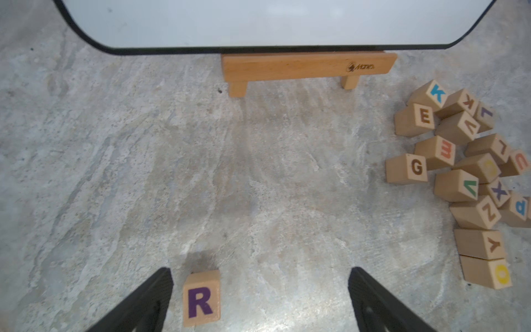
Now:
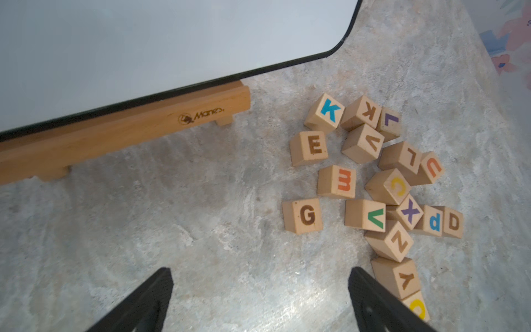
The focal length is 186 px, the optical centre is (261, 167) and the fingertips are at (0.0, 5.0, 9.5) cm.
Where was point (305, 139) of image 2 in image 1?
[418, 110]
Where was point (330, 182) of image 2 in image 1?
[434, 148]
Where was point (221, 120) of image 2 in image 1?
[348, 84]
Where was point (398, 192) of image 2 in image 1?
[489, 172]
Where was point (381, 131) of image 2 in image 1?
[477, 120]
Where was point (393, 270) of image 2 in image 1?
[482, 233]
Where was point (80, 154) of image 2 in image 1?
[286, 72]
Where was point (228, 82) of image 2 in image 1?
[374, 50]
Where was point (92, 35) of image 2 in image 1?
out of view
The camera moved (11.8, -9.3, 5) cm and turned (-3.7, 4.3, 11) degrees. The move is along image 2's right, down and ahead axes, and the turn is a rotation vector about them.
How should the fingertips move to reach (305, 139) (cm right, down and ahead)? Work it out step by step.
In image 1: (418, 110)
Lens distortion: small
Corrected for the turn = (418, 110) rotated by (3.7, -4.3, -11) degrees = (385, 73)
Parallax in x = 385 - 305 = 80 px
Pixels from centre = 385 - 261 = 124 px
Depth = (focal length · move right - pixels from centre · move ahead) / parallax = (186 · 11.8 - 124 · 5) / 80 = (2194.8 - 620) / 80 = 1574.8 / 80 = 19.7 cm
Right of the camera ≈ 4.6 cm
Down from the camera ≈ -2.8 cm
From the fingertips = (right, down, depth) - fingertips = (4.6, -2.8, 19.7) - (0.0, 5.0, 9.5) = (4.6, -7.8, 10.2) cm
Between the fingers? no
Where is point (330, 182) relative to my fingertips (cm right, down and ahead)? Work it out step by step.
In image 1: (434, 148)
Lens distortion: small
Corrected for the turn = (434, 148) rotated by (3.7, -4.3, -11) degrees = (404, 107)
Parallax in y = 107 - 182 = -75 px
Pixels from centre = 107 - 167 = -60 px
Depth = (focal length · move down - pixels from centre · move ahead) / parallax = (186 · (-9.3) - (-60) · 5) / (-75) = (-1729.8 - (-300)) / (-75) = -1429.8 / (-75) = 19.1 cm
Right of the camera = (x - centre x) · depth / focal length = (330 - 261) · 19.1 / 186 = 7.1 cm
Down from the camera = (y - centre y) · depth / focal length = (182 - 167) · 19.1 / 186 = 1.5 cm
From the fingertips = (right, down, depth) - fingertips = (7.1, 1.5, 19.1) - (0.0, 5.0, 9.5) = (7.1, -3.5, 9.6) cm
Between the fingers? no
